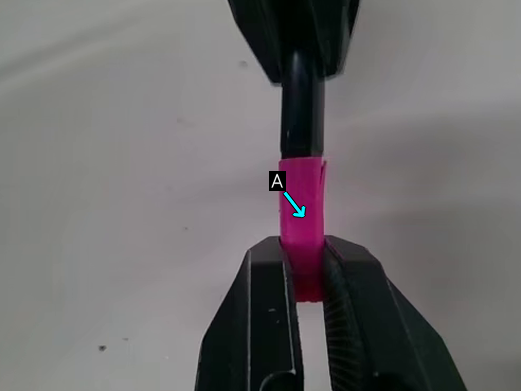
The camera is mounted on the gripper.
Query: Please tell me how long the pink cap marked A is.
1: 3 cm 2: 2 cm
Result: 1
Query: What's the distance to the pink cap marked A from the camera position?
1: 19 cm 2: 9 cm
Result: 2
